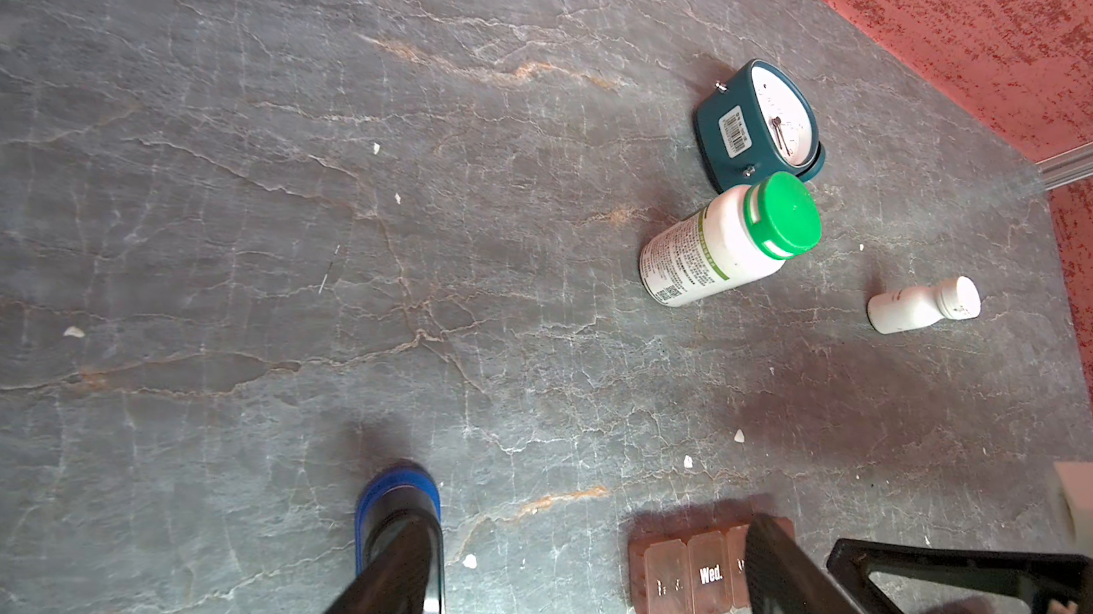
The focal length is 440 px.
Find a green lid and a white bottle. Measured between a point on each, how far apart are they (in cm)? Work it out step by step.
Green lid: pixel (780, 208), depth: about 21.8 cm
White bottle: pixel (728, 246), depth: about 23.3 cm
Difference in the image plane: about 2.6 cm
Depth difference = 23.3 - 21.8 = 1.5 cm
Total distance = sqrt(difference in the image plane^2 + depth difference^2) = sqrt(2.6^2 + 1.5^2) = 3.0 cm
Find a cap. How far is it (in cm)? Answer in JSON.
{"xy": [956, 291], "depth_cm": 34.4}
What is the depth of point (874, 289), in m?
0.419
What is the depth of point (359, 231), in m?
0.230
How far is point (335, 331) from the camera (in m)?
0.214
